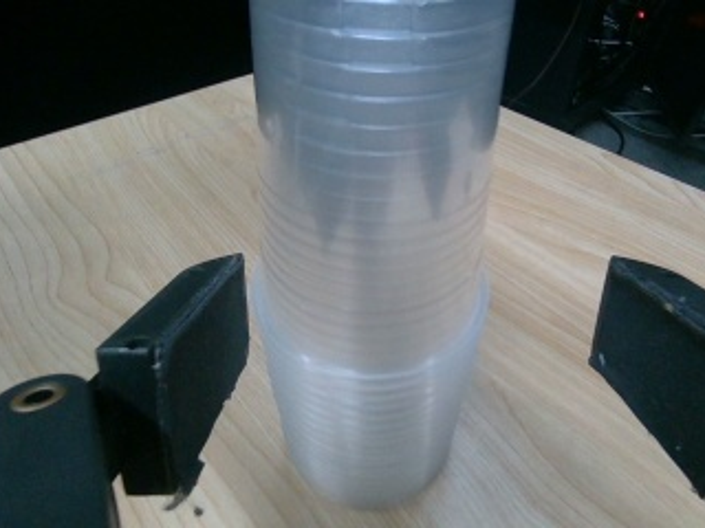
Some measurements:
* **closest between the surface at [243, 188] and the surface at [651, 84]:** surface at [243, 188]
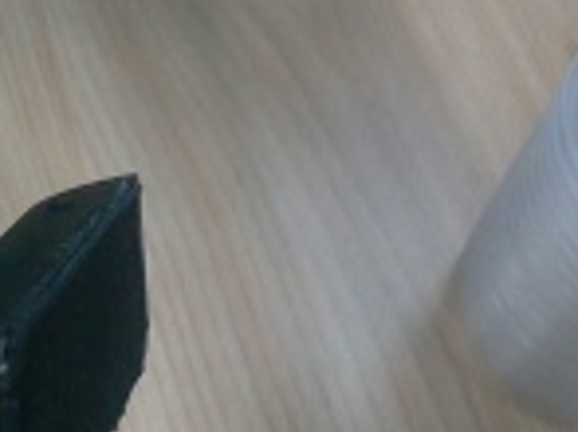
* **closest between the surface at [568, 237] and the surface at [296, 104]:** surface at [568, 237]
